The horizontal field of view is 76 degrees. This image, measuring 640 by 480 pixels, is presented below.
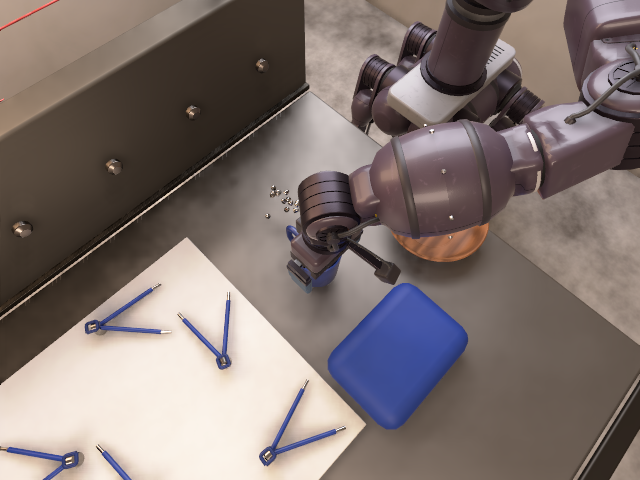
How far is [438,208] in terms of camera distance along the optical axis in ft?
1.40

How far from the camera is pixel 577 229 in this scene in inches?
66.41

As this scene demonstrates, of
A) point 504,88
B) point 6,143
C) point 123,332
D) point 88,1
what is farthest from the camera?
point 88,1

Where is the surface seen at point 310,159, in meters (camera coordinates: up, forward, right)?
(0.176, 0.902, -0.021)

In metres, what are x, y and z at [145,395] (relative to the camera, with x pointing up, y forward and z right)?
(-0.260, 0.689, -0.292)

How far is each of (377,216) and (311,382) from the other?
1.183 ft

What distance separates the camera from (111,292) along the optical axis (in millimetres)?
769

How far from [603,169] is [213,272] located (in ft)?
2.06

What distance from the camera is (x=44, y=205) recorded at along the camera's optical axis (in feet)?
2.19

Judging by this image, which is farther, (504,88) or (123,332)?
(504,88)

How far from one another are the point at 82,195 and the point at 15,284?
20.6 centimetres

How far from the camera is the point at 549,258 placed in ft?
5.35

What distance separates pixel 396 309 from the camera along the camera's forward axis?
70.3 centimetres

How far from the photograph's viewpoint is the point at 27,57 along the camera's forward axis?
5.320ft

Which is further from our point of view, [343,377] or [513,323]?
[513,323]

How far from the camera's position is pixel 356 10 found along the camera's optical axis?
7.282 feet

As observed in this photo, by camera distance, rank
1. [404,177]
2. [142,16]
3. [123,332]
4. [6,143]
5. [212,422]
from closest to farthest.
[404,177], [6,143], [212,422], [123,332], [142,16]

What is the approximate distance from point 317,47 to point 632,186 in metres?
1.59

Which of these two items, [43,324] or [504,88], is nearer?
[43,324]

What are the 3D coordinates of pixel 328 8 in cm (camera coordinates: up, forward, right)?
(125.1, 222.2, 4.6)

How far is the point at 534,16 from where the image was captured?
167.1 cm

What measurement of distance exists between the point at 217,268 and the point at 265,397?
0.26 metres

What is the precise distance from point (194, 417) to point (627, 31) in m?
0.80
